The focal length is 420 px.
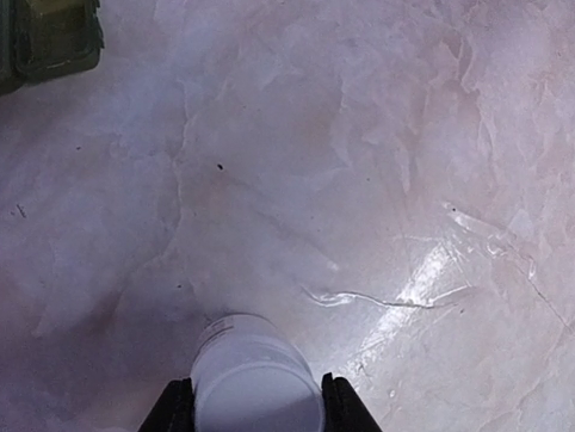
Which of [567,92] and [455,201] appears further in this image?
[567,92]

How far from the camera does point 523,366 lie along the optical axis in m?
0.163

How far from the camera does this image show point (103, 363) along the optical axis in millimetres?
129

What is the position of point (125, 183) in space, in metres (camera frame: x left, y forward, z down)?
(0.055, 0.136, -0.011)

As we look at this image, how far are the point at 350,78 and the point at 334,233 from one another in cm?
6.0

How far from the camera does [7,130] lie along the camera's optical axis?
0.128m

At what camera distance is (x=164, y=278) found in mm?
136

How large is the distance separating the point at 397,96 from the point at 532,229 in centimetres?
8.7

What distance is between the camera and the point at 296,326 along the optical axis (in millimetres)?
144

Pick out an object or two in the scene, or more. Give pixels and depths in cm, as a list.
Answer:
- white bottle [251,380]: 8.2 cm

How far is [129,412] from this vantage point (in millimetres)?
129

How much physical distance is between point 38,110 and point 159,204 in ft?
0.190

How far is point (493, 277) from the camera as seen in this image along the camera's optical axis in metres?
0.162

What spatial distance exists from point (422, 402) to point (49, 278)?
0.482 ft

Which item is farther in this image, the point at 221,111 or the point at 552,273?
the point at 552,273

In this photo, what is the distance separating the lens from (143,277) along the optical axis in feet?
0.442

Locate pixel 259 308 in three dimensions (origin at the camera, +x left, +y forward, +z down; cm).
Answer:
(0.9, 14.2, 3.2)
